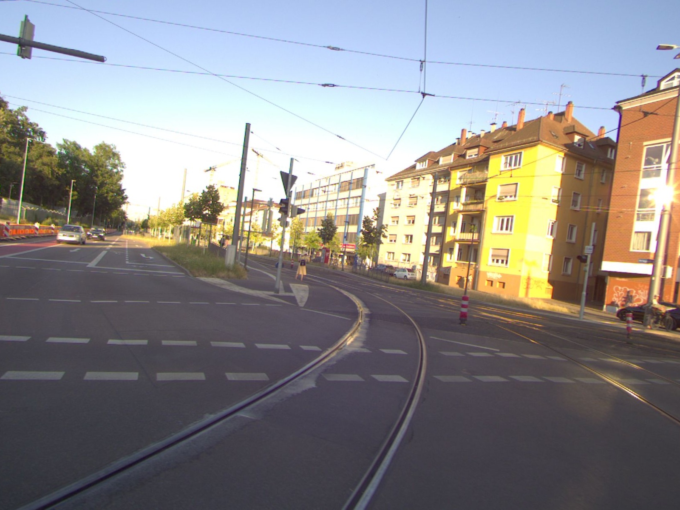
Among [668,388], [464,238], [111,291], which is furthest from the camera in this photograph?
[464,238]

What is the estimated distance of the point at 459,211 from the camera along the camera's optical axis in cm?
5061

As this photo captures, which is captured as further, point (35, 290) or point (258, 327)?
point (35, 290)

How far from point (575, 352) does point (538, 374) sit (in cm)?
369

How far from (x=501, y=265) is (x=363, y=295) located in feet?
100

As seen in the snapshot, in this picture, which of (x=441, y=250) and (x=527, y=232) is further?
(x=441, y=250)

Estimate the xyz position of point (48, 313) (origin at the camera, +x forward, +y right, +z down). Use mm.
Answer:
(6992, -4971, 959)

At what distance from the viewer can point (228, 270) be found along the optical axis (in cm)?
1912

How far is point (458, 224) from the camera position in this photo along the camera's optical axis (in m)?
50.7

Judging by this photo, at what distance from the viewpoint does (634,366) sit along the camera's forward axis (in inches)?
352

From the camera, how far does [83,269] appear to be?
49.3 feet

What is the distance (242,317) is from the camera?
8.83m

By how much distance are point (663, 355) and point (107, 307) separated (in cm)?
1377

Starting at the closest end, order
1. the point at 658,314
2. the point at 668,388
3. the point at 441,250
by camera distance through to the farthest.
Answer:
the point at 668,388, the point at 658,314, the point at 441,250

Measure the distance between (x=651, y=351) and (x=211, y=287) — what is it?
1340 centimetres

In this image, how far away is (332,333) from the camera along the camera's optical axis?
8.18 m

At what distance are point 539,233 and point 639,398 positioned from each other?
39761mm

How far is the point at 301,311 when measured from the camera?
422 inches

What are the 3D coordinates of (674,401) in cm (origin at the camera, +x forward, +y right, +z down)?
(643, 505, 213)

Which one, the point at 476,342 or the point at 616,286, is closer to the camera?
the point at 476,342

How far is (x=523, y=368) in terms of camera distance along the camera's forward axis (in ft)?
23.8

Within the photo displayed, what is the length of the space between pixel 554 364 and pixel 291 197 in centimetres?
901

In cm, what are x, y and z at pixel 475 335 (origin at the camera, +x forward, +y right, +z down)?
(1025, 329, 189)
